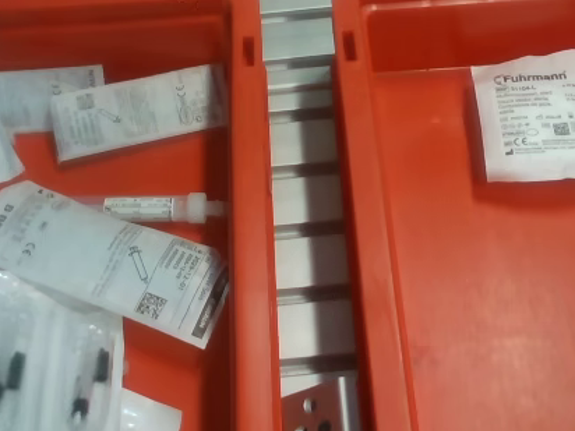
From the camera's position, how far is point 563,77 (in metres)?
0.497

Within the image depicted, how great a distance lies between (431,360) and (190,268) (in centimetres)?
13.7

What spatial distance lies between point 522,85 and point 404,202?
0.322 feet

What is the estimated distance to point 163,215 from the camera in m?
0.485

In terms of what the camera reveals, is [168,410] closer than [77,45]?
Yes

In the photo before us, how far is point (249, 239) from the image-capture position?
1.340ft

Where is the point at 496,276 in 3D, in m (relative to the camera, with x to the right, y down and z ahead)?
(0.115, 0.034, 0.474)

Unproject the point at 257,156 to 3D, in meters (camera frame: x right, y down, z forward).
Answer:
(-0.015, -0.030, 0.429)

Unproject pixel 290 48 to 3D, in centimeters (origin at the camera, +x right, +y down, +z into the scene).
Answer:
(0.2, -11.0, 55.3)

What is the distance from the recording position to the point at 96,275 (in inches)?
18.02

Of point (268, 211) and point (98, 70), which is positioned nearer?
point (268, 211)

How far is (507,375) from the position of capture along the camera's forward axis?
0.449m

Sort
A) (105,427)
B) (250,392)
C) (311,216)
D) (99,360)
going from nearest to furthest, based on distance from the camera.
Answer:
(250,392) → (105,427) → (99,360) → (311,216)

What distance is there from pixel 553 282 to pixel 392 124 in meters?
0.132

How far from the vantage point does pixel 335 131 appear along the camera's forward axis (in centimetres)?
51.4

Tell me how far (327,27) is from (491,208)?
166 mm

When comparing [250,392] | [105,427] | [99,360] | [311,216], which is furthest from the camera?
[311,216]

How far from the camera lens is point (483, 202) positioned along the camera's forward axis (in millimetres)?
493

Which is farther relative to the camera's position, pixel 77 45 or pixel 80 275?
pixel 77 45

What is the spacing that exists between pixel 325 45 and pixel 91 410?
0.903 feet

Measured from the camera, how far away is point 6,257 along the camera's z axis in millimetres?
466

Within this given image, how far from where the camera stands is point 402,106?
0.525 meters

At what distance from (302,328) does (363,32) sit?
16.7cm
